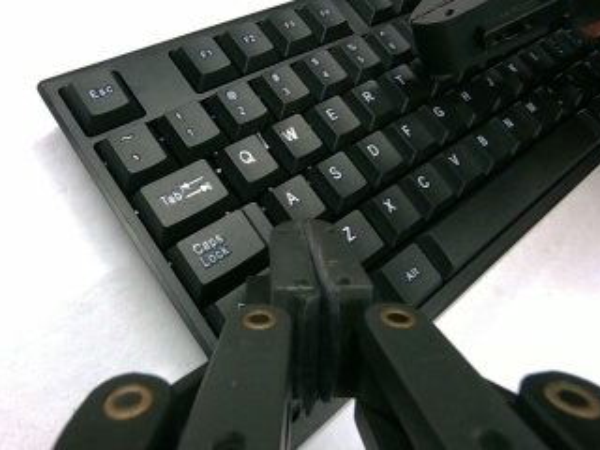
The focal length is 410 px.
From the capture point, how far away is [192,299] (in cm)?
11.0

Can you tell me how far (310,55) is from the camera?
0.151 metres

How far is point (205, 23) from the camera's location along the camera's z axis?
0.172m

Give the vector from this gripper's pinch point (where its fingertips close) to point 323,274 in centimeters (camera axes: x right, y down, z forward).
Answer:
(0.3, 0.2, -3.6)

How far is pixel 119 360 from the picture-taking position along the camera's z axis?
110 mm

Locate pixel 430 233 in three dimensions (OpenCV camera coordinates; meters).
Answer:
(0.043, 0.003, 0.139)

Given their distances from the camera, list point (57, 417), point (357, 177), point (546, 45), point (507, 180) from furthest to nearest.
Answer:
point (546, 45) → point (507, 180) → point (357, 177) → point (57, 417)

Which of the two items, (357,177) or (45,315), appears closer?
(45,315)

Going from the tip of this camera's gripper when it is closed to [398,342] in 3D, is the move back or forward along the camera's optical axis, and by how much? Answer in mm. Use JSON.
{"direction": "back", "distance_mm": 53}

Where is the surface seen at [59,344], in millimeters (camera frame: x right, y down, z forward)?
(-66, 33, 107)

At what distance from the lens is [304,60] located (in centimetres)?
14.9

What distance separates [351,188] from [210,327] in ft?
0.204

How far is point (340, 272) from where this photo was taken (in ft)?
0.252

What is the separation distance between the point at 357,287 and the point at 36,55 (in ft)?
0.475

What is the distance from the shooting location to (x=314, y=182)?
135 mm

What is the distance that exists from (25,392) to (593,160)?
23.1 cm

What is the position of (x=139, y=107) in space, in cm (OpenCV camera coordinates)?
(-5.1, -3.7, 12.5)

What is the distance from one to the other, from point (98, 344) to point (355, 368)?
77 millimetres

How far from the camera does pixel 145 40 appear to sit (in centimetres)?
15.8

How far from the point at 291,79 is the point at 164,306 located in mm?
88

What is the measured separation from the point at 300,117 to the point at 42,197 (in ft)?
0.286

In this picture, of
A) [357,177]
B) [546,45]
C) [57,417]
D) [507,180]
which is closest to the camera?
[57,417]

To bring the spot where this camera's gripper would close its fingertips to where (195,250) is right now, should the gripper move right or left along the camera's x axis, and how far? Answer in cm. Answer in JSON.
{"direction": "left", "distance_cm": 3.0}

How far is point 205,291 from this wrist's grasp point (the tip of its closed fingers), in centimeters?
2.9

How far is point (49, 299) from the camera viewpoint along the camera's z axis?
0.362 ft

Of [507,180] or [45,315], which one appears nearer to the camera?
[45,315]

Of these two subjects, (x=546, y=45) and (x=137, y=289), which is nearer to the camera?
(x=137, y=289)
